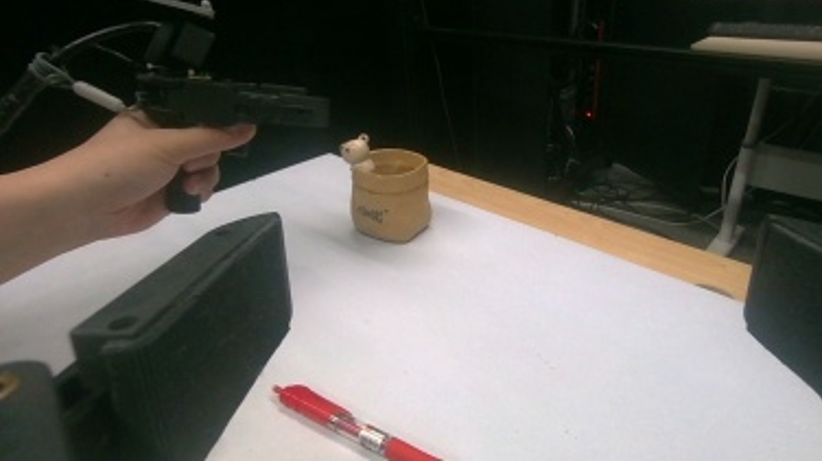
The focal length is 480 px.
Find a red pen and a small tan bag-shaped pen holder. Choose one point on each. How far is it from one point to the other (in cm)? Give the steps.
Red pen: at (300, 400), depth ≈ 30.0 cm
Small tan bag-shaped pen holder: at (390, 206), depth ≈ 47.0 cm
Difference in the image plane ≈ 12.5 cm
Depth difference = 47.0 - 30.0 = 17.0 cm
Distance = sqrt(difference in the image plane^2 + depth difference^2) = sqrt(12.5^2 + 17.0^2) = 21.1 cm
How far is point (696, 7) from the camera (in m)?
1.748
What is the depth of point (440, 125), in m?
1.667
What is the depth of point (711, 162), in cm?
174.7
